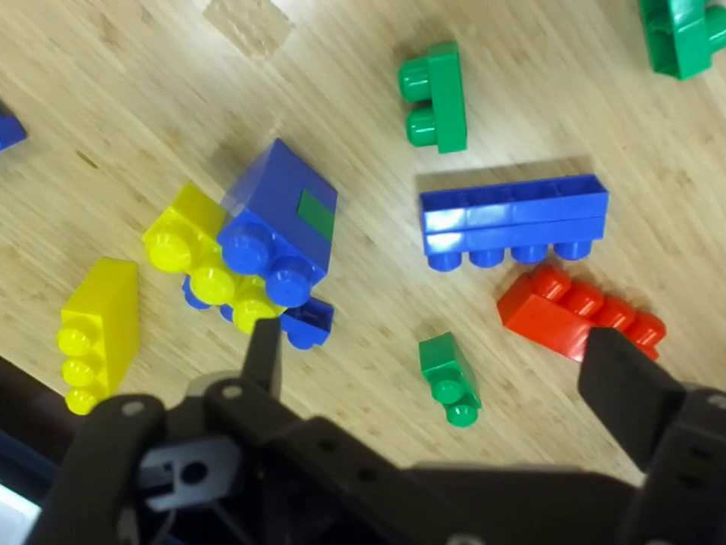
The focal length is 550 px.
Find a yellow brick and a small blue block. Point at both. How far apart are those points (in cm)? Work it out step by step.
Yellow brick: pixel (98, 339), depth: about 42.0 cm
Small blue block: pixel (522, 216), depth: about 39.3 cm
Offset across the image: about 32.4 cm
Depth offset = 42.0 - 39.3 = 2.7 cm
Straight-line distance = sqrt(offset across the image^2 + depth offset^2) = sqrt(32.4^2 + 2.7^2) = 32.5 cm
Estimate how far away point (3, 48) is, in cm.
38.3
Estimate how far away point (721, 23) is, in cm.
32.0
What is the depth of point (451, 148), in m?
0.37
